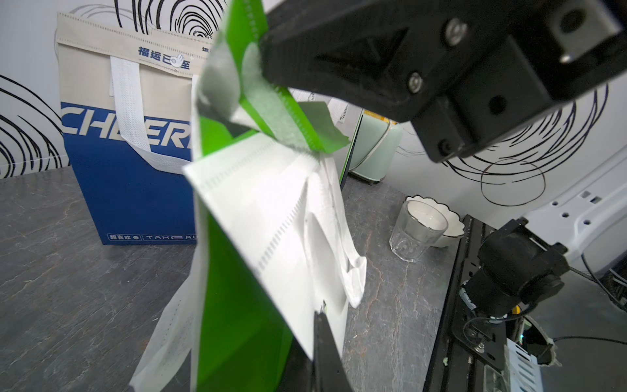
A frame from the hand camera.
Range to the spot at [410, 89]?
9.3 centimetres

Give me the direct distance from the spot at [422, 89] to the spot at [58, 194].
57.5 centimetres

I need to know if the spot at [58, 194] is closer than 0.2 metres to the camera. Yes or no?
No

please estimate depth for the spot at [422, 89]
9.1 centimetres

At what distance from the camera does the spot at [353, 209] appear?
52.7 centimetres

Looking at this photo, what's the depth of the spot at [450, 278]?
42.3 centimetres

